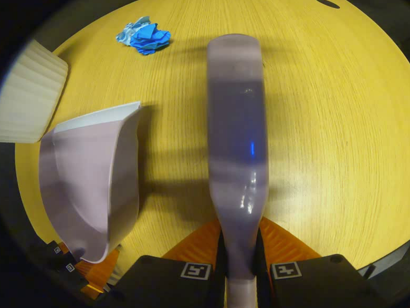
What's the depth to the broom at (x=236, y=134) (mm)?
Maybe 91 mm.
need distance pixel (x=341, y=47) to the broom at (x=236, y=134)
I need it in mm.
approx 200 mm
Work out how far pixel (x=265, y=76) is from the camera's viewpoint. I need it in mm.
Depth: 130 mm.
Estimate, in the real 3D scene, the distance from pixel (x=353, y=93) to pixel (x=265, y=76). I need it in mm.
Roughly 100 mm in a straight line.
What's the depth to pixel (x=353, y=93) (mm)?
Roughly 111 mm.
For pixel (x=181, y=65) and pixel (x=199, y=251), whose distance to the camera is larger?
It would be pixel (x=181, y=65).
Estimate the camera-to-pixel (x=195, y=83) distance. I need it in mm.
Estimated at 142 mm.
